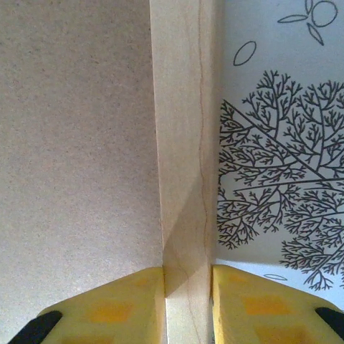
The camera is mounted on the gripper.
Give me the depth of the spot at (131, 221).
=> 4.1 in.
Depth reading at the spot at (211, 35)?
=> 2.8 in.
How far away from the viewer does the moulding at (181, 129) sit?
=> 3.2 in.
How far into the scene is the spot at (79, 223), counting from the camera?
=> 4.4 in.
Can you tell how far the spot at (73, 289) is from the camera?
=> 4.8 in.
